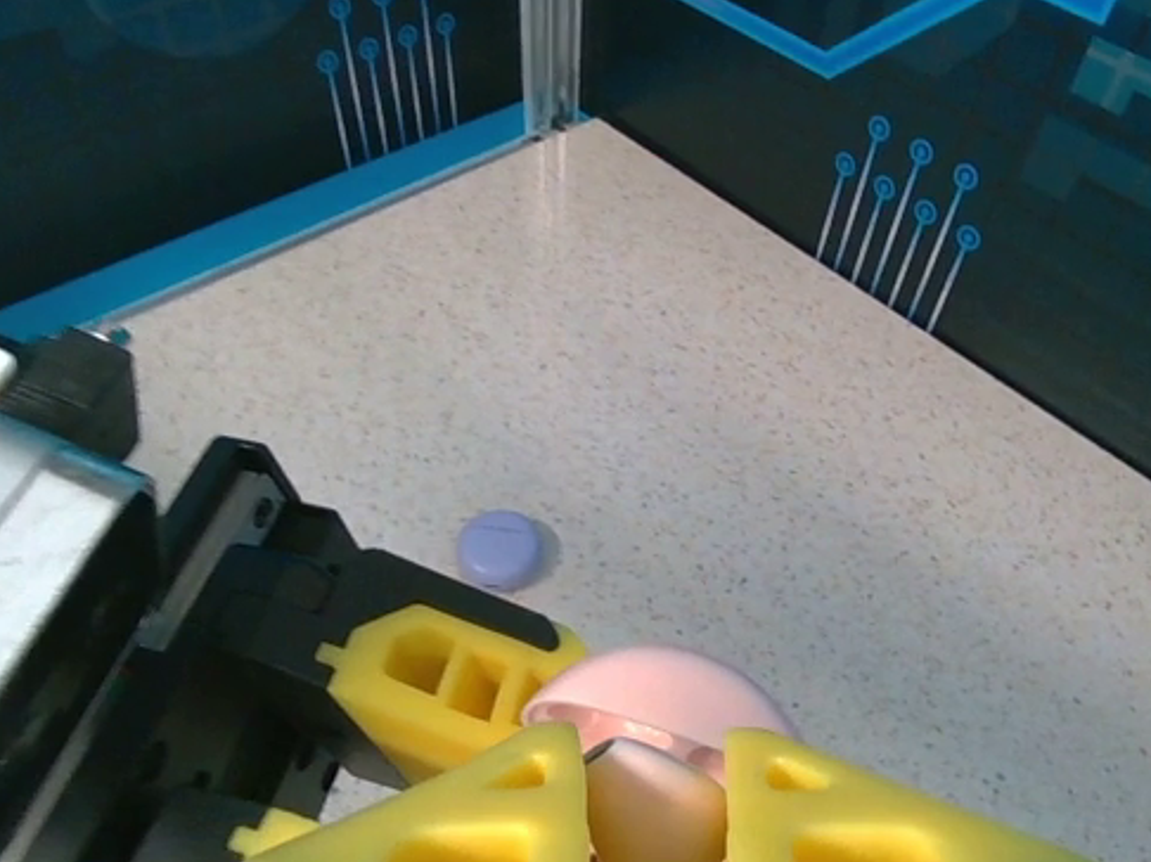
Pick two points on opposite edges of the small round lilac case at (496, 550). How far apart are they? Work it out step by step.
Physical span ≈ 4.7 cm
Edge pixels: (458, 550), (541, 550)
Apparent span = 541 - 458 = 83 px
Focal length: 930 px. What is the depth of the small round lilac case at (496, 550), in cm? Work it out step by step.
Distance = focal length · physical span / apparent span = 930 · 4.7 / 83 = 52.7 cm
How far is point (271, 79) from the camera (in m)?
0.702
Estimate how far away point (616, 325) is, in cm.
68.2
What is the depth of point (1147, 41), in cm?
50.3
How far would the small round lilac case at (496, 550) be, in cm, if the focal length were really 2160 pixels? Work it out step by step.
Distance = focal length · physical span / apparent span = 2160 · 4.7 / 83 = 122.3 cm
